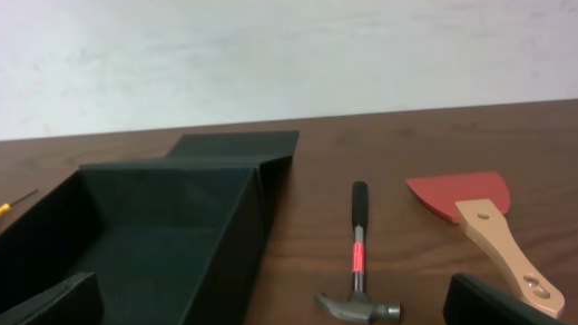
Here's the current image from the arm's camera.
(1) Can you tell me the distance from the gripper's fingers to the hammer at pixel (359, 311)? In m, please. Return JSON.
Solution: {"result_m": 0.199}
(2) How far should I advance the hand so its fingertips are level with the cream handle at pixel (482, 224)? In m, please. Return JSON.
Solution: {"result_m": 0.202}
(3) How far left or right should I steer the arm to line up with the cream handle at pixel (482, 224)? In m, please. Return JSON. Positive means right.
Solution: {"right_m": 0.188}
